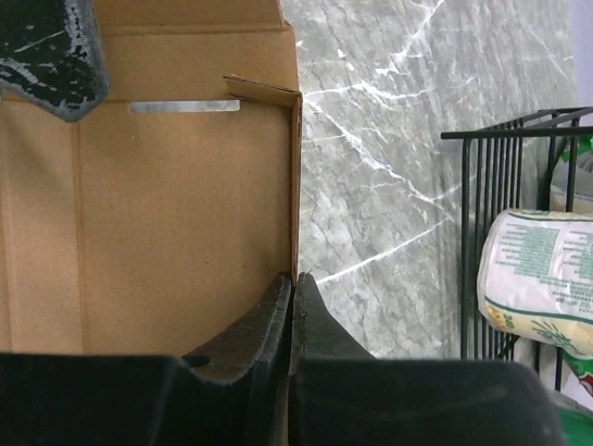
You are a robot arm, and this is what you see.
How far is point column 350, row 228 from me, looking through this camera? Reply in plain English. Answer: The camera is separated from point column 350, row 228 by 25.8cm.
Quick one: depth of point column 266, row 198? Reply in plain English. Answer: In this image, the depth of point column 266, row 198 is roughly 15.3cm.
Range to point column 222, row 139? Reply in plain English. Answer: Point column 222, row 139 sits 15.2cm from the camera.
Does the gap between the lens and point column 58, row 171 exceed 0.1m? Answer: yes
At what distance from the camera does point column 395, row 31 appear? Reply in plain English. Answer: Point column 395, row 31 has a depth from the camera of 26.7cm.
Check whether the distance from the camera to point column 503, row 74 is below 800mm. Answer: yes
